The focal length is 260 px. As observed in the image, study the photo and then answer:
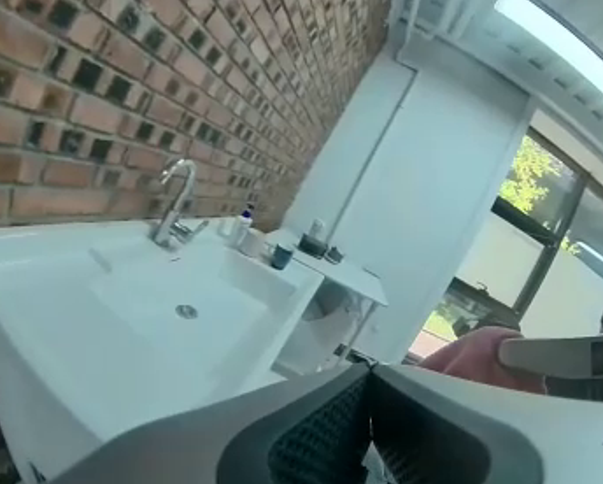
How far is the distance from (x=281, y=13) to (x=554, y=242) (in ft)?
9.761

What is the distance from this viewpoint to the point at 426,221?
1886 millimetres

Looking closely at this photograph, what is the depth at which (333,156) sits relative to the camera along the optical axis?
77.88 inches

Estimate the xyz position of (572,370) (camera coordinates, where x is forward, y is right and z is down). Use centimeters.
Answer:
(11.6, 18.7, 10.1)

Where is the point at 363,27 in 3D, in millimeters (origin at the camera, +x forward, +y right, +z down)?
(1228, 289, -1242)

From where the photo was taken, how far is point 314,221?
1879 mm

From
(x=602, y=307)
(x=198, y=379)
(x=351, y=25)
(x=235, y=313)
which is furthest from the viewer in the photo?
(x=602, y=307)

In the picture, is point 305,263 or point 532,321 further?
point 532,321

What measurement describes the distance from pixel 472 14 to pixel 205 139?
1864 millimetres

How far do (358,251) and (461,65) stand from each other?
1813 mm

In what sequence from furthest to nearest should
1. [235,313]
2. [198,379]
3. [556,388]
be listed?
1. [235,313]
2. [198,379]
3. [556,388]

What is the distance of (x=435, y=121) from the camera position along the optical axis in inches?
69.58

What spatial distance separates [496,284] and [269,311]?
232.3cm

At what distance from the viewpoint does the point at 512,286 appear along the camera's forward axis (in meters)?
2.076

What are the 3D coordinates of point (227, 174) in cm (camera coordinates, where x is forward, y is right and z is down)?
(103.0, -29.4, -25.7)

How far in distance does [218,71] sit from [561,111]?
8.566 feet

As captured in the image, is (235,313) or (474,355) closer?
(474,355)

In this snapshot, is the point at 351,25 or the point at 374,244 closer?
the point at 351,25

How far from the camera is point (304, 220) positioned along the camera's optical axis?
208.9 cm

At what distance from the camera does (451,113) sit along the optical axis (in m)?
1.728

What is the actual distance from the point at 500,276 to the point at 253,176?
2410mm

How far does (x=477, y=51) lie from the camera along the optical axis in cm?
150.6

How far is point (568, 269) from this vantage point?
186.6 cm
